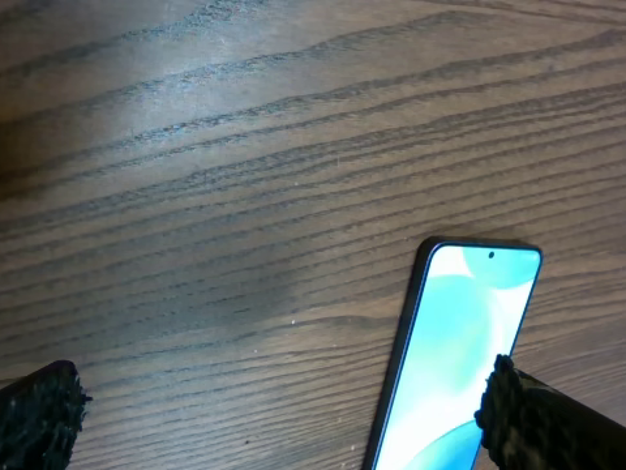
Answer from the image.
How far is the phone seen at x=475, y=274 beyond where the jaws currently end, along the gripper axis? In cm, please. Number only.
10.2
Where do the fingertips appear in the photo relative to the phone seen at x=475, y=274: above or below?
below
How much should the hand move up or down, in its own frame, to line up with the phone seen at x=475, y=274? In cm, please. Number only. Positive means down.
3.2
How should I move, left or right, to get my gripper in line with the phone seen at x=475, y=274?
right
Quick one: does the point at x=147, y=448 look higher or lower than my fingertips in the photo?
lower
